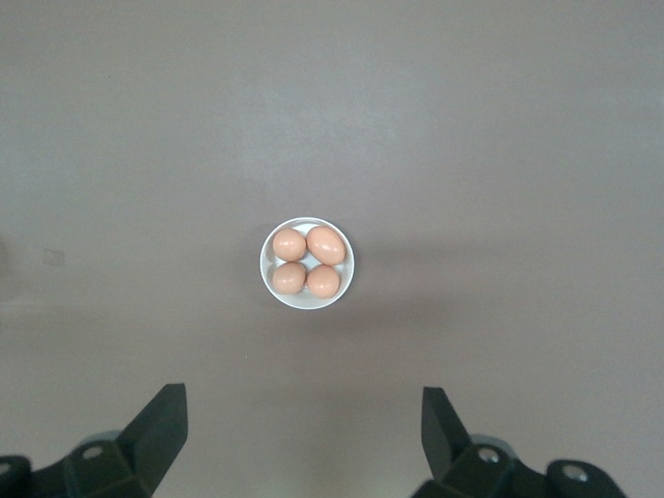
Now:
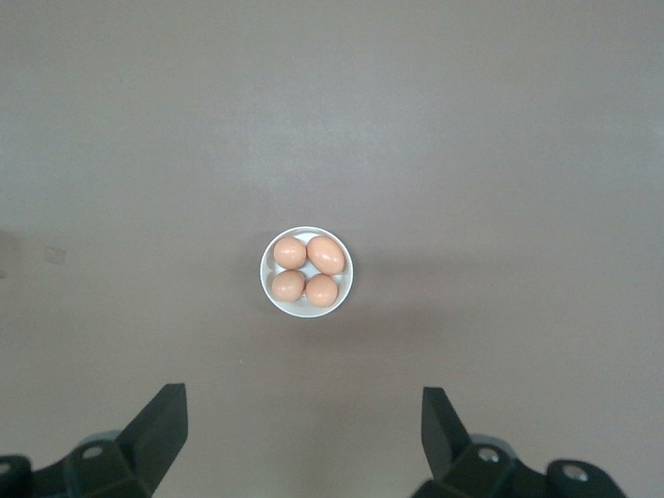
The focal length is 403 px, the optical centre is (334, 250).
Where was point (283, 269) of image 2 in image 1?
[283, 261]
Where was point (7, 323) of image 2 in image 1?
[12, 327]
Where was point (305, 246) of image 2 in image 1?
[304, 237]
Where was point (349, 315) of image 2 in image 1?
[352, 305]
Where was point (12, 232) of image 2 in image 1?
[11, 237]
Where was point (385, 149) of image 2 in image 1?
[381, 135]
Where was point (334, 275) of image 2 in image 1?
[335, 265]
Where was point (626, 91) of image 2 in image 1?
[629, 61]
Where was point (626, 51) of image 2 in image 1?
[628, 18]
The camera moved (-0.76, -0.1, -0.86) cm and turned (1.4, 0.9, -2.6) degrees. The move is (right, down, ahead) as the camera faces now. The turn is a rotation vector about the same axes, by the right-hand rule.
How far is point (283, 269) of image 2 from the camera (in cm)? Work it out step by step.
In image 1: (283, 261)
Lens distortion: small
Corrected for the turn = (283, 261) rotated by (-1.4, -0.9, 2.6) degrees = (276, 268)
Shift in x = 276 - 283 = -7 px, too small to triangulate
Depth by eye: about 54.1 cm
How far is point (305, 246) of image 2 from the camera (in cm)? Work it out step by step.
In image 1: (304, 237)
Lens distortion: small
Corrected for the turn = (304, 237) rotated by (-1.4, -0.9, 2.6) degrees = (298, 245)
Shift in x = 298 - 305 = -7 px, too small to triangulate
Depth by eye: about 53.9 cm
